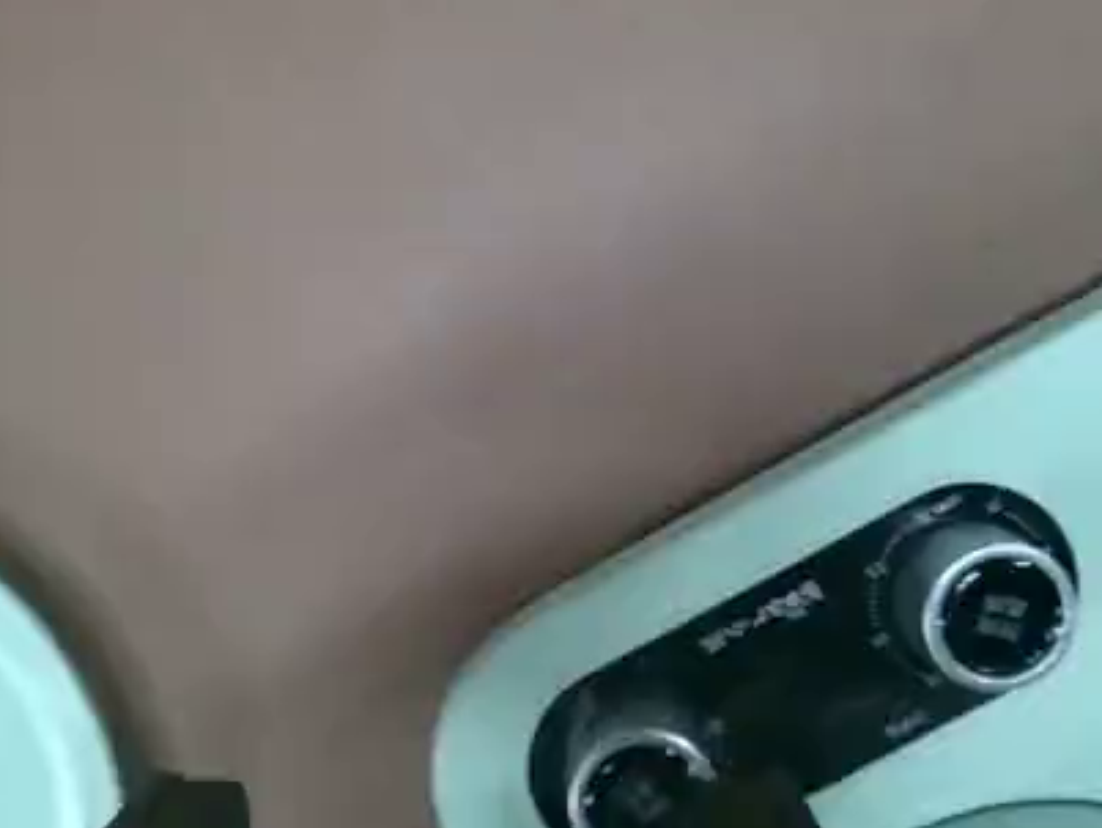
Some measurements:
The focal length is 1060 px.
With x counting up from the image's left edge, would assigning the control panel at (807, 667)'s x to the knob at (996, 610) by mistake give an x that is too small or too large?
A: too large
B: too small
B
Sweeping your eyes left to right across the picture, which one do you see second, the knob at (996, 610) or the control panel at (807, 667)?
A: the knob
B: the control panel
A
